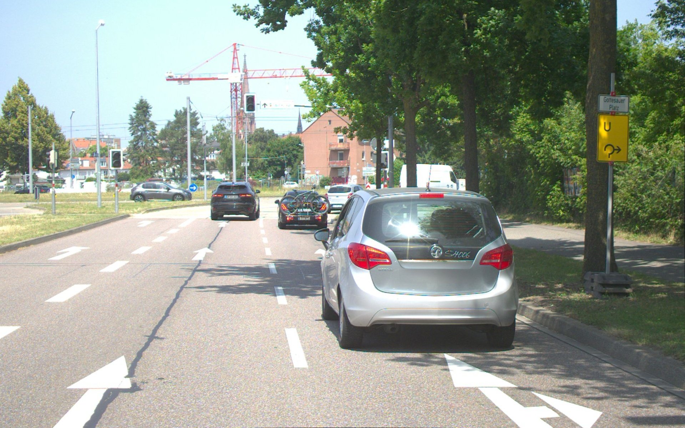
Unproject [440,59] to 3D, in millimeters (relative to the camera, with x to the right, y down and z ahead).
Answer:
(2217, -3296, 26937)

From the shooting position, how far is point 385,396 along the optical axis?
30.5ft

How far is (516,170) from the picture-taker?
4775 centimetres

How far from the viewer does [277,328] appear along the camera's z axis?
13.8 metres

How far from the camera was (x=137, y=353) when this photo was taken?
11573 mm

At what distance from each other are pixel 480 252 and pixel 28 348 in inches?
174

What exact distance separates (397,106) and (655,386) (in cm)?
2851

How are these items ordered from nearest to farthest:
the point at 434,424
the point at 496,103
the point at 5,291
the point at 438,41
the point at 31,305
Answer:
the point at 434,424, the point at 31,305, the point at 5,291, the point at 438,41, the point at 496,103

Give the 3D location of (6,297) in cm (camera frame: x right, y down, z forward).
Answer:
(-464, 121, 1700)

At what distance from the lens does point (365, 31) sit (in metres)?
35.9

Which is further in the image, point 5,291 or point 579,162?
point 579,162

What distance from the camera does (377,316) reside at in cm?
1095

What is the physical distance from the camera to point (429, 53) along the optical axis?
83.9 feet

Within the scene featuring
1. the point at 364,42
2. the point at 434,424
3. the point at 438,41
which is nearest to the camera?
the point at 434,424

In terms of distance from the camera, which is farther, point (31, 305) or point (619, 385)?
point (31, 305)

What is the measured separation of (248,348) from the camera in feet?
39.3

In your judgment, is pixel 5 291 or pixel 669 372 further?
pixel 5 291

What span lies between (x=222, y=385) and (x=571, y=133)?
30105 mm

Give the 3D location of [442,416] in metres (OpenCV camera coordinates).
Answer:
(0.71, 1.42, 8.49)

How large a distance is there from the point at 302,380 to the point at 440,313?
5.00 feet

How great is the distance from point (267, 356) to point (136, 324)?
3130 millimetres

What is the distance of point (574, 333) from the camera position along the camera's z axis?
13272 millimetres

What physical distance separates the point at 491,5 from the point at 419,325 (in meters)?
15.6
